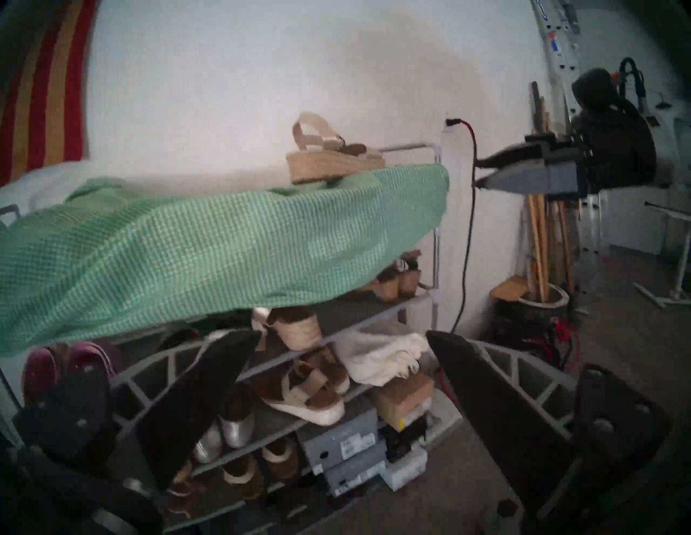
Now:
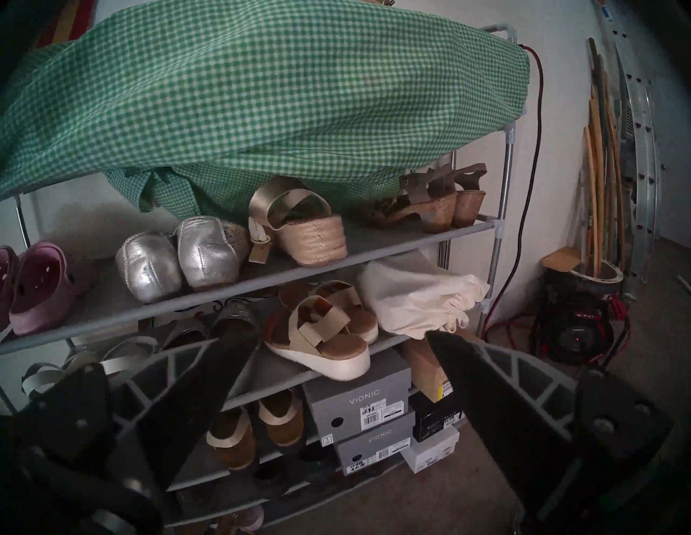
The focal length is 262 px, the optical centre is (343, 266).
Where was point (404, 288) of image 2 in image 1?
[366, 348]
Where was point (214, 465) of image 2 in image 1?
[232, 498]
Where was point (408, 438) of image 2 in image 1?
[383, 461]
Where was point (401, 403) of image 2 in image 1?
[372, 435]
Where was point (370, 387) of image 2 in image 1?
[346, 426]
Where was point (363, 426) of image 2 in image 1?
[344, 456]
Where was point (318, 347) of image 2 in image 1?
[305, 403]
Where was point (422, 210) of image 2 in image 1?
[375, 289]
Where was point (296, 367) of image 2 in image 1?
[290, 418]
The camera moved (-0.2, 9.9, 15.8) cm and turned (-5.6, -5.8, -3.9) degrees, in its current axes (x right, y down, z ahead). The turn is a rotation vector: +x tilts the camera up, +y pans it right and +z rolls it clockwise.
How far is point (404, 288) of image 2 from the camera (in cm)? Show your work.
Match in image 1: (366, 348)
Lens distortion: small
With the camera's turn undone = (366, 348) rotated by (5.6, 5.8, 3.9) degrees = (387, 324)
Disparity in y = 324 - 288 = 36 px
Pixels from centre = 324 - 266 = 58 px
Depth = (focal length * move down - pixels from centre * move ahead) / disparity = (262 * 9.9 - 58 * 15.8) / 36 = (2593.8 - 916.4) / 36 = 1677.4 / 36 = 46.6 cm
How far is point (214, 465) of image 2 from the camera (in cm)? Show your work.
Match in image 1: (232, 498)
Lens distortion: too large to triangulate
Estimated depth: about 39.8 cm
